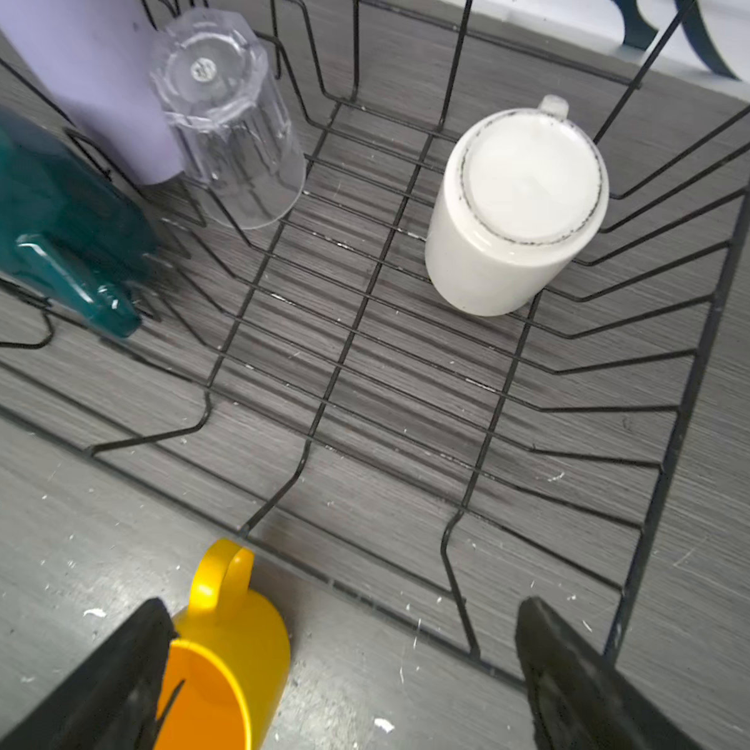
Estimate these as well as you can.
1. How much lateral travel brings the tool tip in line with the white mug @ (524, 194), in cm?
Best guess: 9.2 cm right.
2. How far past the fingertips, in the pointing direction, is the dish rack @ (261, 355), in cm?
The dish rack @ (261, 355) is 22.7 cm ahead.
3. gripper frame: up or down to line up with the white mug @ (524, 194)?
Move up.
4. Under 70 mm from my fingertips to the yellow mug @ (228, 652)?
Nope.
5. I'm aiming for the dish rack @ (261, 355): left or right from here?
Left, judging by the image.
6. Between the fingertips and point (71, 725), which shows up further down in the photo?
In the photo, point (71, 725) appears further down.
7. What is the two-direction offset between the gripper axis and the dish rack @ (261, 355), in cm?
It's 5.9 cm left and 3.9 cm down.
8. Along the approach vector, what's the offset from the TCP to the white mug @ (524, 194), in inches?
Estimated 6.4 in.
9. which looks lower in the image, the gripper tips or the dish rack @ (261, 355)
In the image, the gripper tips appear lower than the dish rack @ (261, 355).
